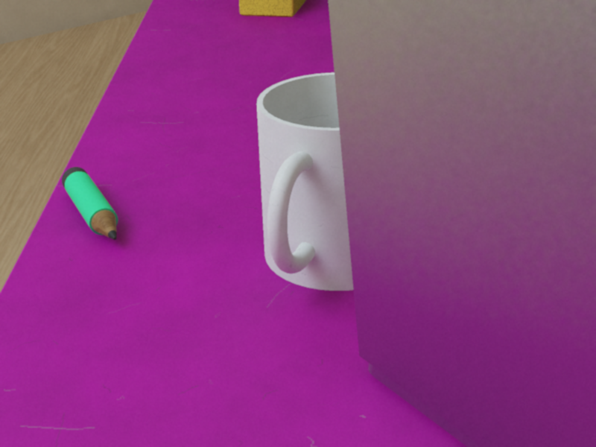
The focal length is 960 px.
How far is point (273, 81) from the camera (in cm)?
81.5
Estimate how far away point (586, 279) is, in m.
0.30
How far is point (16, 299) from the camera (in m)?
0.52
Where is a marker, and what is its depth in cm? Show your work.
Pixel: (90, 202)
Endpoints: (80, 212), (103, 196)
Size in pixels = √((103 − 80)² + (212 − 196)²) = 28 px
True size ≈ 1.7 cm
Distance from the camera = focal length × true size ÷ size in pixels = 960 × 1.7 ÷ 28 = 58.3 cm
